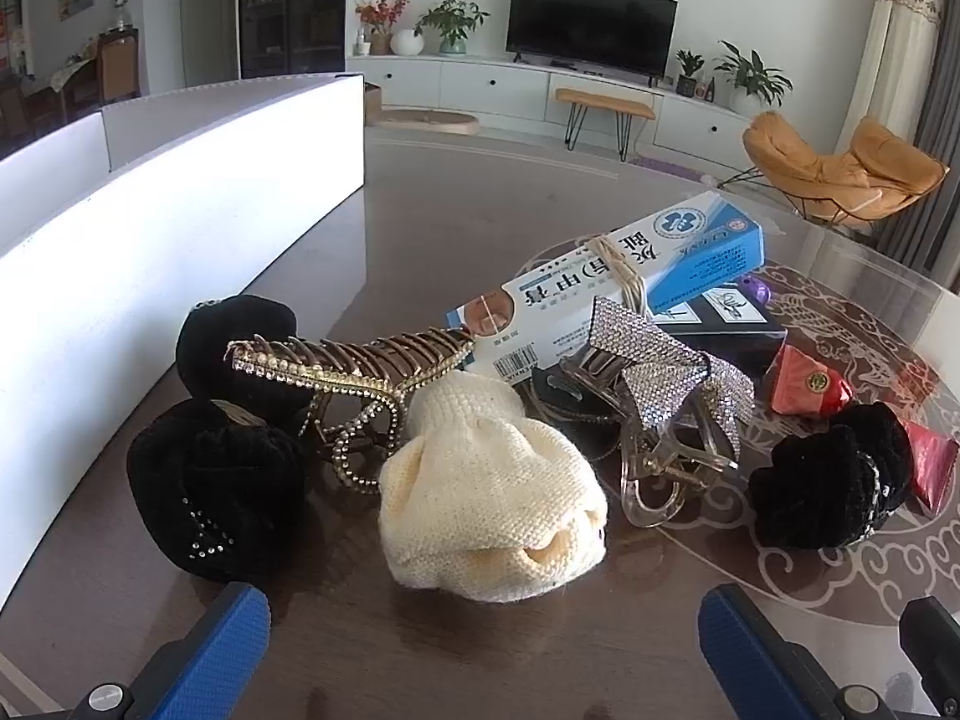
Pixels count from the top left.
Question: Which vertical rule-of-thirds line is the black velvet scrunchie at x=220, y=488 farther from: right or left?
Answer: right

Question: In pixel coordinates with the origin at the top-left and y increasing downward, which has the larger y value: the gold rhinestone hair clip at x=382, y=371 or the cream knitted scrunchie at x=494, y=507?
Answer: the cream knitted scrunchie

Question: If this photo were rotated 90 degrees counterclockwise, would the gold rhinestone hair clip end up below or above the black velvet scrunchie at x=220, y=488?
Answer: above

Question: If y grows downward from the top of the photo, does the cream knitted scrunchie at x=494, y=507 have a bigger y than the gold rhinestone hair clip?
Answer: yes

